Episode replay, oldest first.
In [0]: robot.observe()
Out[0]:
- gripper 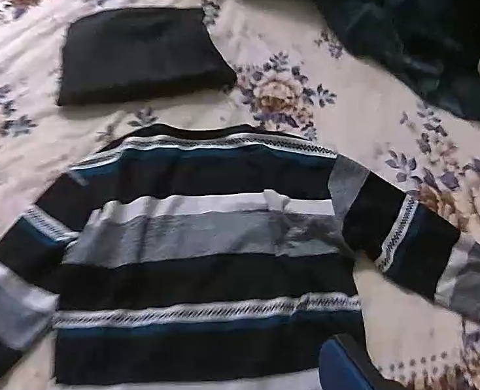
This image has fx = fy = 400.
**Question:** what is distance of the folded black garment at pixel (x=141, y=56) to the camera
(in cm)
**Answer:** about 70.1 centimeters

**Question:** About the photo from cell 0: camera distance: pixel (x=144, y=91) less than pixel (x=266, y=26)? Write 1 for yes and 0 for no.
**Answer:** 1

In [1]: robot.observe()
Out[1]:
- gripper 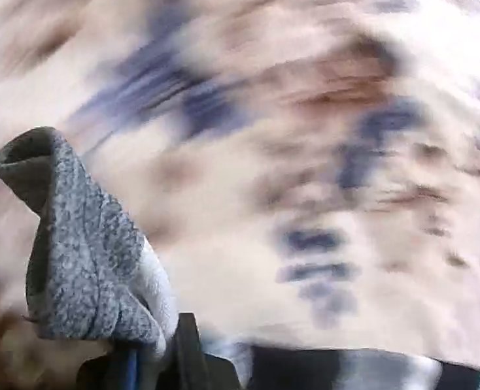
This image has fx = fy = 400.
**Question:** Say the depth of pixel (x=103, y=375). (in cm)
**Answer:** about 8.2 centimeters

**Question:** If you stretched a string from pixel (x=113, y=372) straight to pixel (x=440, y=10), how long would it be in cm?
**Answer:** about 53.7 centimeters

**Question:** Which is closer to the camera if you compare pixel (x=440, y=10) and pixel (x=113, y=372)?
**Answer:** pixel (x=113, y=372)

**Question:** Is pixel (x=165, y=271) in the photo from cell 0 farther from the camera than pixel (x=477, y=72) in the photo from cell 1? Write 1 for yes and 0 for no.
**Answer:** 1

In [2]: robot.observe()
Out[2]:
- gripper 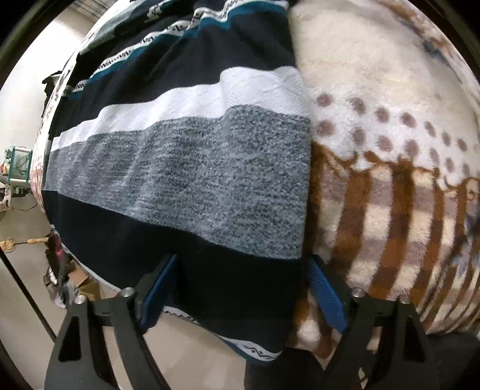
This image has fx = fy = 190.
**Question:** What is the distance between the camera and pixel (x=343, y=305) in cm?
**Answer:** about 6.2 centimeters

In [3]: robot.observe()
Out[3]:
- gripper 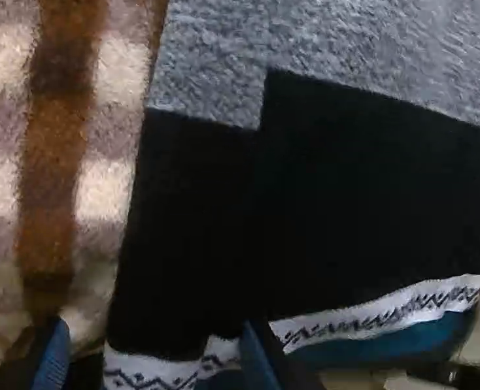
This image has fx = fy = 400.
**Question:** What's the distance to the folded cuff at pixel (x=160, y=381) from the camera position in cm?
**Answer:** about 17.4 centimeters

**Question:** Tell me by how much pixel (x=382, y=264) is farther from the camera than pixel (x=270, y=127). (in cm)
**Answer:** about 6.2 centimeters

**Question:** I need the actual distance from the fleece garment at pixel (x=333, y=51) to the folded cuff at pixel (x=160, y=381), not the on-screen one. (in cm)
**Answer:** about 16.5 centimeters

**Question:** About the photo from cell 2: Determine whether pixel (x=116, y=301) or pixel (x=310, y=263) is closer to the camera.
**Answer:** pixel (x=116, y=301)

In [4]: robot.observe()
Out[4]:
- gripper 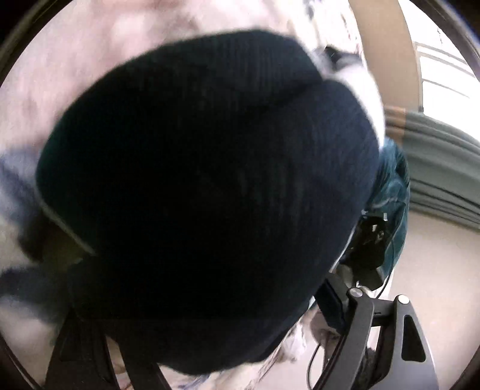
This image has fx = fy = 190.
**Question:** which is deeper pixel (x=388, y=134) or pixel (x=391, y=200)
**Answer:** pixel (x=388, y=134)

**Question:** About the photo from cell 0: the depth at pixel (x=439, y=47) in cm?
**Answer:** about 73.1 centimeters

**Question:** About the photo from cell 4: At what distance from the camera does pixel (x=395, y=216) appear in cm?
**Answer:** about 70.2 centimeters

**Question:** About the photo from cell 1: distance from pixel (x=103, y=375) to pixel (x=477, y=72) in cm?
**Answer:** about 50.5 centimeters

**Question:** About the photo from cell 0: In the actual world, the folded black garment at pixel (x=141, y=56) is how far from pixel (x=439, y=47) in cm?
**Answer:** about 61.1 centimeters

